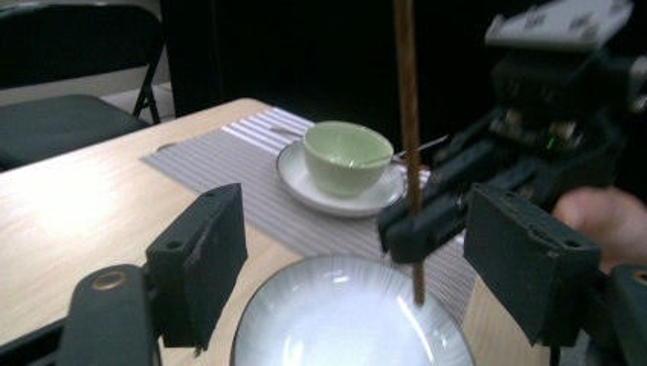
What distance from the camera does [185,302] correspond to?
0.216 feet

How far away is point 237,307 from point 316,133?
0.839 ft

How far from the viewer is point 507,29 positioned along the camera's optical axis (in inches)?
6.52

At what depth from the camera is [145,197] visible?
396 millimetres

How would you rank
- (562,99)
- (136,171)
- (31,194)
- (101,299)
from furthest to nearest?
1. (136,171)
2. (31,194)
3. (562,99)
4. (101,299)

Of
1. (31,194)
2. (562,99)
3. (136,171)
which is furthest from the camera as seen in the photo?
(136,171)

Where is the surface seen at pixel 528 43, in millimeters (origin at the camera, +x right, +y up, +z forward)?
(99, 67, 159)

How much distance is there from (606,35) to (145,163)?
0.48 metres

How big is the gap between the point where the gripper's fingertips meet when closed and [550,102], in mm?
122

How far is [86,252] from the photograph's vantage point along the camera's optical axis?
0.32 m

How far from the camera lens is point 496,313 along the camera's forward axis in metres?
0.34

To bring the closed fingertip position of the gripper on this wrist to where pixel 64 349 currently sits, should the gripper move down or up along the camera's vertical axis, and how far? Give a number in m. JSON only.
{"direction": "down", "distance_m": 0.016}

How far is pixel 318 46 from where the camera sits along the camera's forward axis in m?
1.30

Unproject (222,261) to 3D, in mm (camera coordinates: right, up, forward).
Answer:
(-25, -19, 81)

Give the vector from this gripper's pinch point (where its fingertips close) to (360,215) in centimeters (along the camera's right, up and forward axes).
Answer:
(3.5, -3.3, 29.4)

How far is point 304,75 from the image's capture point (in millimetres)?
1383

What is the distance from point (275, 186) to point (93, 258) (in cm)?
22.0

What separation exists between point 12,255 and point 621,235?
18.31 inches

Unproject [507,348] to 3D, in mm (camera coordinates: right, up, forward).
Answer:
(171, -156, 307)

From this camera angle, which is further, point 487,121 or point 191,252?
point 487,121

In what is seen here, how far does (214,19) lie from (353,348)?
151.5 centimetres

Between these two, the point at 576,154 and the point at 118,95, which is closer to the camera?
the point at 576,154

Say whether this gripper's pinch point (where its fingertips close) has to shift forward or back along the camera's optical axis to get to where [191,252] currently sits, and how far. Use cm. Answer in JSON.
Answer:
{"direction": "back", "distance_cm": 4.6}

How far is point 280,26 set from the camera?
4.429 ft

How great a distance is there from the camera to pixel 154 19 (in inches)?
33.48

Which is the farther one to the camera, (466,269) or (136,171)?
(136,171)

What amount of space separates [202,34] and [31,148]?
33.44 inches
